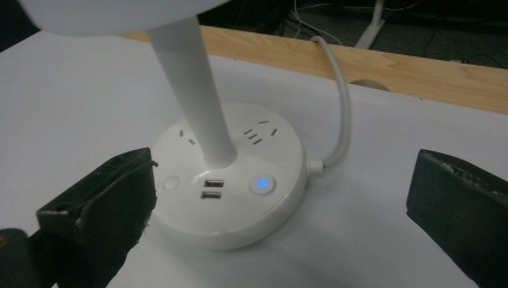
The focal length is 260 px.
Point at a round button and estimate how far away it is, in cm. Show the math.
Position in the image: (261, 185)
Endpoints: (249, 184), (274, 184)
Size in the image = 274 - 249 = 25 px
Actual size ≈ 1.6 cm
Depth = focal length · actual size / size in the image = 260 · 1.6 / 25 = 16.6 cm
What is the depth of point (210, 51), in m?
0.377
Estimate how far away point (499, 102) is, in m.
0.248
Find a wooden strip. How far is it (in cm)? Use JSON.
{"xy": [466, 85], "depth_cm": 26.6}
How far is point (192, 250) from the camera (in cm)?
17.5
